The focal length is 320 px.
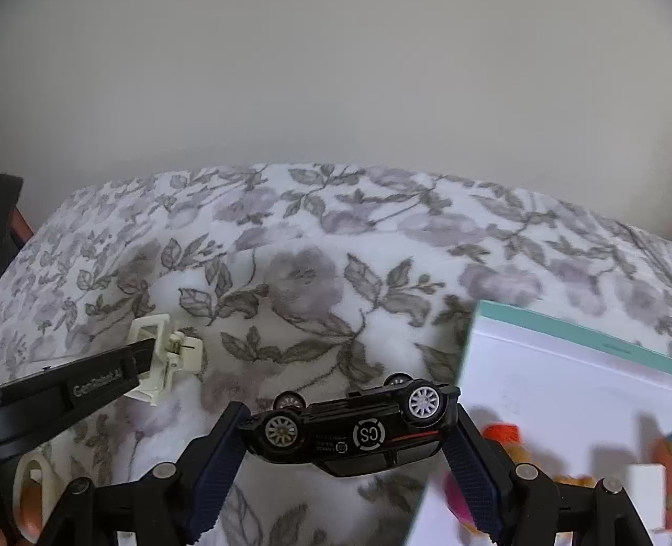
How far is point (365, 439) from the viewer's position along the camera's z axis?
84 mm

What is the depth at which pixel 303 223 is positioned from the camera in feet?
1.016

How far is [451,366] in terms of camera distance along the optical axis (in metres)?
0.192

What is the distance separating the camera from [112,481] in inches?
6.11

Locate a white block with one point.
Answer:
(645, 496)

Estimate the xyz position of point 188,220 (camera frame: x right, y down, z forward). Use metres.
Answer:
(-0.175, -0.067, 0.353)

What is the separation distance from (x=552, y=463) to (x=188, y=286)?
311mm

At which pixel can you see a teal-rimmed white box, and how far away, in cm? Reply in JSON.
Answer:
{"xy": [572, 349], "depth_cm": 17.3}

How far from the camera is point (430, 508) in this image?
132 mm

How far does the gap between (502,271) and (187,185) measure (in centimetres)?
41.1

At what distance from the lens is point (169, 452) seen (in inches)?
6.74

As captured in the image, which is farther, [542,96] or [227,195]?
[227,195]

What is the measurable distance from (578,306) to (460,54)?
0.266m

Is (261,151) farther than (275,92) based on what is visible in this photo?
Yes

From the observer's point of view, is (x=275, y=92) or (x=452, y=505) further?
(x=275, y=92)

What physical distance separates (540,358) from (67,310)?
0.477 m

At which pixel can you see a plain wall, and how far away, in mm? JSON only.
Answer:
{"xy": [336, 82], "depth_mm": 326}

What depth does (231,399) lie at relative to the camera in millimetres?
195

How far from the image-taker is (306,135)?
38.1 cm

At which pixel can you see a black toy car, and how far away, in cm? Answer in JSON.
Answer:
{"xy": [352, 428], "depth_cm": 8.5}

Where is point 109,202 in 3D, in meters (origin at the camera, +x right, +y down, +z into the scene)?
(-0.395, -0.140, 0.459)
